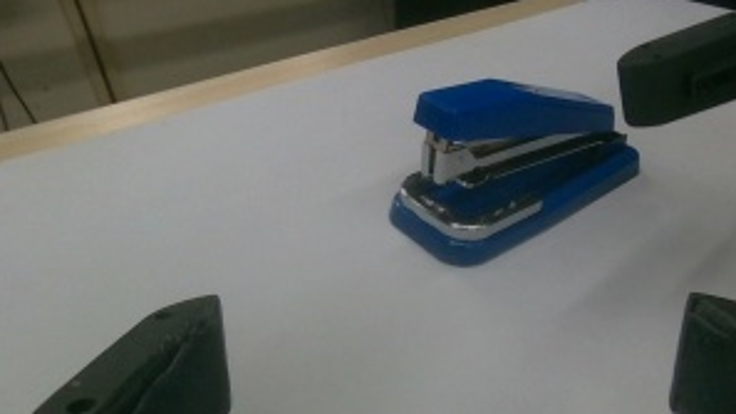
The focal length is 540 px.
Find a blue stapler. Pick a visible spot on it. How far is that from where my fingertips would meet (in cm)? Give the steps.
Where the fingertips would meet: at (440, 323), depth ~ 11.4 cm
Blue stapler: at (526, 154), depth ~ 24.5 cm
Ahead = object depth - fingertip depth = 24.5 - 11.4 = 13.1 cm
Right of the fingertips ~ 5.1 cm
Down from the fingertips ~ -6.8 cm
Straight-line distance = sqrt(ahead**2 + right**2 + down**2) = sqrt(13.1**2 + 5.1**2 + (-6.8)**2) = 15.6 cm
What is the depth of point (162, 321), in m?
0.086
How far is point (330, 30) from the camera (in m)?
1.595
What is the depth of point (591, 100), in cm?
25.3
